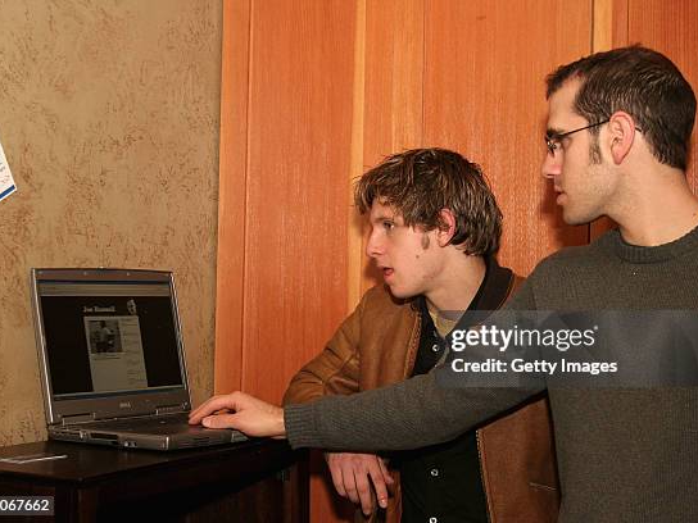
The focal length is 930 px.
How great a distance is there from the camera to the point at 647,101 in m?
1.58

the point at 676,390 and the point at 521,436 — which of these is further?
the point at 521,436

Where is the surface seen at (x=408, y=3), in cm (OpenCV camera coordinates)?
(16, -70, 250)

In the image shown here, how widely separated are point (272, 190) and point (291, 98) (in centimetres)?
26

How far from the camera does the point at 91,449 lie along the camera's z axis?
1.75 meters

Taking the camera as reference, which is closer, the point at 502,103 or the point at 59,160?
the point at 59,160

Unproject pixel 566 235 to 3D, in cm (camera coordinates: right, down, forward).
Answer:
(55, -7, 231)

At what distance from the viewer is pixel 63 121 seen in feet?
6.45

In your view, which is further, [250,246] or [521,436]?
[250,246]

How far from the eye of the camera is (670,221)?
5.01ft

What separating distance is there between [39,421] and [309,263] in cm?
89

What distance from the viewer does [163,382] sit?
6.86 feet

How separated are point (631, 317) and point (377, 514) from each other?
0.81 metres

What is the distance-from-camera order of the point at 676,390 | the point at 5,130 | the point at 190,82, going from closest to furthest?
the point at 676,390 < the point at 5,130 < the point at 190,82

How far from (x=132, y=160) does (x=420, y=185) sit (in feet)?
2.20

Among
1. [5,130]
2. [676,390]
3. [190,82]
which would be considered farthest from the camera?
[190,82]

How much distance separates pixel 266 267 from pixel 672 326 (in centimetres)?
128

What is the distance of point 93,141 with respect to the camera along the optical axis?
2044 mm

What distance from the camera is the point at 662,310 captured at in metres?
1.49

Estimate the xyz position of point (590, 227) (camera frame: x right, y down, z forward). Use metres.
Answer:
(0.60, -0.08, 2.27)

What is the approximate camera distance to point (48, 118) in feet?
6.34

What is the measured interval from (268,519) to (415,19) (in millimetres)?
1345

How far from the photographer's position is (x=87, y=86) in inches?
80.0
